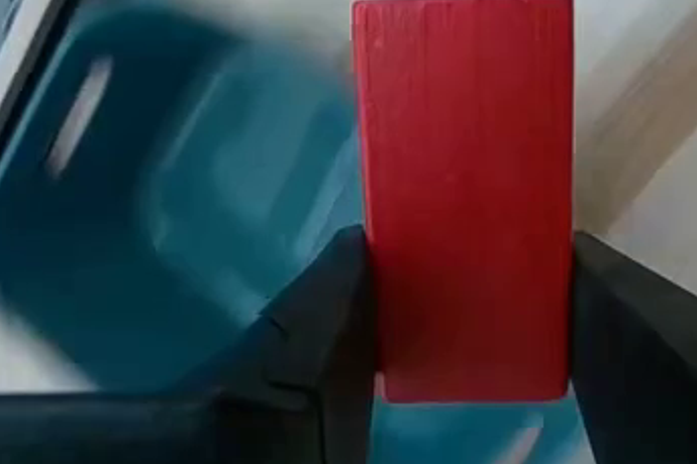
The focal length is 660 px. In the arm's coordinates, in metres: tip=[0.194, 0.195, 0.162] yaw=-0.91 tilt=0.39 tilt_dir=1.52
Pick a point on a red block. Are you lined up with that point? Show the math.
Red block: at (463, 57)
Spot straight below the gripper: (463, 265)
Offset right in the image: about 0.004 m
Offset up in the image: about 0.034 m
Image right, in the arm's axes = (cos(yaw), sin(yaw)) = (cos(-0.91), sin(-0.91)) = (0.614, -0.790)
Image up, in the arm's axes = (-sin(yaw), cos(yaw)) = (0.790, 0.614)
Move = offset right * image right + offset up * image up = 0.004 * (0.614, -0.790) + 0.034 * (0.790, 0.614) = (0.029, 0.018) m
Goal = tip + move = (0.194, 0.195) + (0.029, 0.018) = (0.223, 0.213) m
Distance to move = sqrt(0.029^2 + 0.018^2) = 0.034 m
Lined up (within 0.02 m)? 0.034 >= 0.02, so no
